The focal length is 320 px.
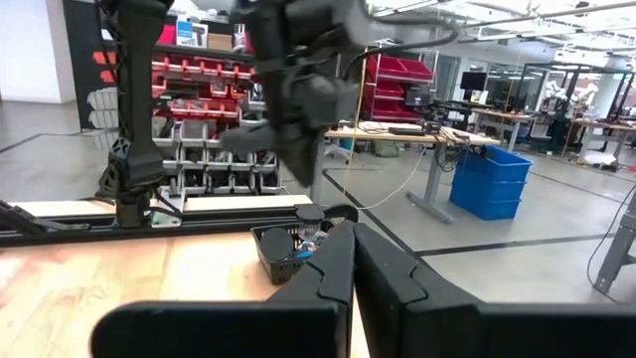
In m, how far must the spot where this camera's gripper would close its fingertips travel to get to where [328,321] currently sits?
0.08

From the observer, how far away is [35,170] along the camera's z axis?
293.9cm

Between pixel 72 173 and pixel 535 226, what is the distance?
14.320 feet

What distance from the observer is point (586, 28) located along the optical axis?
16.577 ft

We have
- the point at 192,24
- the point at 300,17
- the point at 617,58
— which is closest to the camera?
the point at 300,17

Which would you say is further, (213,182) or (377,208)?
(377,208)

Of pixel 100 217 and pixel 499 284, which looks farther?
pixel 499 284

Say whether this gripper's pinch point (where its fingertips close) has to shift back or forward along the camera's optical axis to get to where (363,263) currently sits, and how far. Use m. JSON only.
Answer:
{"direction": "back", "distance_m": 0.026}

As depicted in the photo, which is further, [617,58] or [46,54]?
[617,58]

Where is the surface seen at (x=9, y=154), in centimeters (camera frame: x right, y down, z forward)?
(-319.0, -26.8, 326.4)

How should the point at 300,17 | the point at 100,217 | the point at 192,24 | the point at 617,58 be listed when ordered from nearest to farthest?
the point at 300,17
the point at 100,217
the point at 192,24
the point at 617,58

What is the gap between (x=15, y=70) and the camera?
183.19 inches

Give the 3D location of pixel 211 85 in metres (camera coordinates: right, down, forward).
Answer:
(-0.707, -0.624, 2.085)

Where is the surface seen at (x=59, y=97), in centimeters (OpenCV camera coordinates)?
(-402.0, -127.7, 489.3)

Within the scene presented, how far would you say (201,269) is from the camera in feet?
1.69

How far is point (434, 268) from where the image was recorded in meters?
2.17

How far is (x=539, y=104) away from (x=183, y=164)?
608.7 centimetres

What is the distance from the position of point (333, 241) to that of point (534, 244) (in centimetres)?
315.1

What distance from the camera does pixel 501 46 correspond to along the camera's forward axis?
5400 millimetres

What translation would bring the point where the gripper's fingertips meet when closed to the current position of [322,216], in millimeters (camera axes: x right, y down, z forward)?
(-6, 40, 416)

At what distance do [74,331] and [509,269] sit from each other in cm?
251.9

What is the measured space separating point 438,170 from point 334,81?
281.9 cm

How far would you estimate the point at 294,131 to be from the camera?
35.8 centimetres

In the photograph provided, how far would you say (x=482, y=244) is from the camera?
8.462 feet

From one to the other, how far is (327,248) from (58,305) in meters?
0.50

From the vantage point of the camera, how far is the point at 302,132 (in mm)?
364

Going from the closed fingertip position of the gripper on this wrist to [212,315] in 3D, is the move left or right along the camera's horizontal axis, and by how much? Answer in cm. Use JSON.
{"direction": "left", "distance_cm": 2.2}
